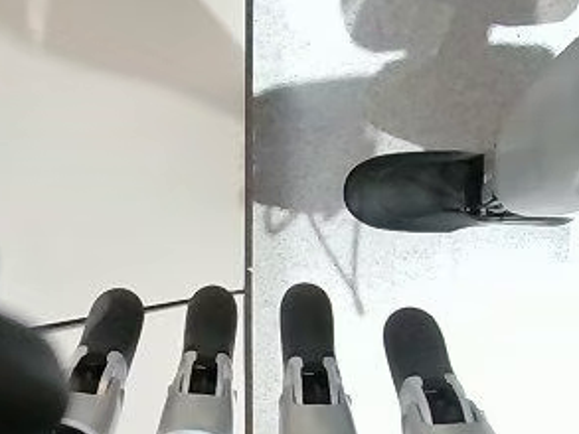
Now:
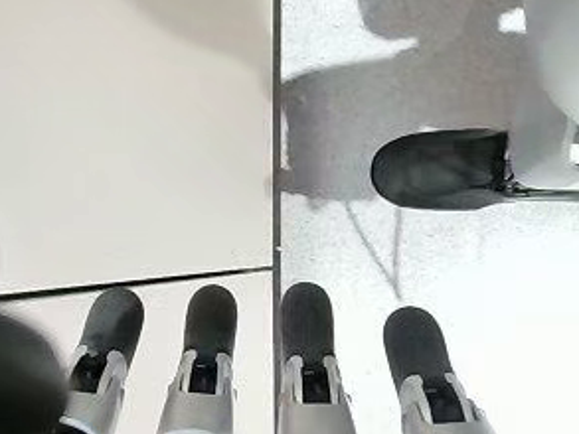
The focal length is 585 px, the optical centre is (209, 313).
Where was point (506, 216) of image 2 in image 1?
[480, 239]
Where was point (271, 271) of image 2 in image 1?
[243, 294]
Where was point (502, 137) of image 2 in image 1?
[479, 160]
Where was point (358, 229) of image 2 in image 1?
[330, 251]
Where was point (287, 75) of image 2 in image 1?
[259, 92]
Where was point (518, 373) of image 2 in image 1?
[492, 399]
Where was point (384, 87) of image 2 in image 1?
[357, 107]
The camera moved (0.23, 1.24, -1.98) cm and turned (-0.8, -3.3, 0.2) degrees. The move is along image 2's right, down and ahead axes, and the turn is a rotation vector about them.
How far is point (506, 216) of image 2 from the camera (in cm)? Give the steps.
Same point in image 1: (480, 239)
Lens distortion: small
Corrected for the turn = (480, 239) rotated by (0.8, 3.3, -0.2) degrees = (522, 227)
Disparity in x = 522 − 506 = 16 px
Pixels from centre = 522 − 209 = 313 px
Depth = (focal length × move right − pixels from centre × move ahead) ÷ disparity = (585 × 0.23 − 313 × (-1.98)) ÷ 16 = (134.55 − (-619.74)) ÷ 16 = 754.29 ÷ 16 = 47.1 cm
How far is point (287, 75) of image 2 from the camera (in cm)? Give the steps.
Same point in image 1: (259, 92)
Lens distortion: small
Corrected for the turn = (259, 92) rotated by (0.8, 3.3, -0.2) degrees = (293, 81)
Disparity in x = 293 − 287 = 6 px, too small to triangulate
Depth by eye ≈ 52.5 cm
